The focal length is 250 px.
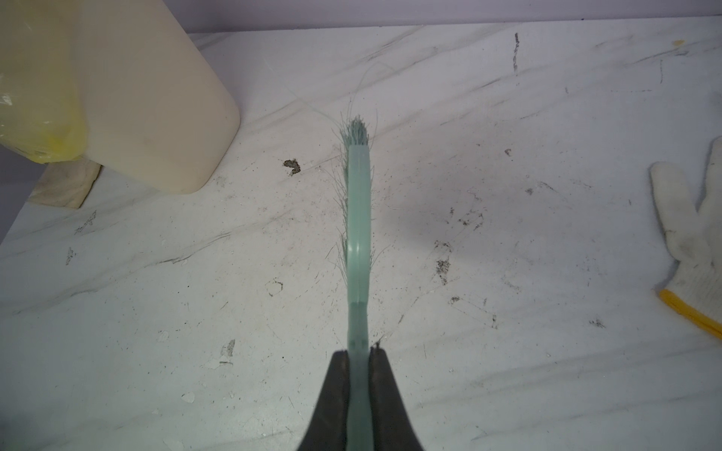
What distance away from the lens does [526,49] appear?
1.240 ft

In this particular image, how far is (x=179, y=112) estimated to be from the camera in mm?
326

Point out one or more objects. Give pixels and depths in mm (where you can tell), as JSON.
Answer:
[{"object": "small dark fleck", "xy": [292, 165], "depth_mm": 390}, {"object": "green brush", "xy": [358, 218]}]

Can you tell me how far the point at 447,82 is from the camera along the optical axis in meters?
0.386

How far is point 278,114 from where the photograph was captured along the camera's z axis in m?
0.429

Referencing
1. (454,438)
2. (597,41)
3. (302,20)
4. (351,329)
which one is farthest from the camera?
(302,20)

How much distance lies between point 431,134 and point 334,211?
0.563 feet

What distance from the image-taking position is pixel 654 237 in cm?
27.3

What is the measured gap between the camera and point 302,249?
1.127 ft

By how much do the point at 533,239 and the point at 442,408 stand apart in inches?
7.88

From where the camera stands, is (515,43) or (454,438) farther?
(515,43)

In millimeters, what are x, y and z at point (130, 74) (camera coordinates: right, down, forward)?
(-237, -142, 266)

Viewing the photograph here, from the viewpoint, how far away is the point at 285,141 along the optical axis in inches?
16.04

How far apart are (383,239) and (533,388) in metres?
0.207

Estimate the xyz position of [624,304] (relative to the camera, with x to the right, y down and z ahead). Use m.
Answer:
(0.275, 0.083, 0.260)

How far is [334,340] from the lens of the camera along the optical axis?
0.299m

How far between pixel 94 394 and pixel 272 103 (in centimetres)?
46.2

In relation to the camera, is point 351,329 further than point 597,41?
No
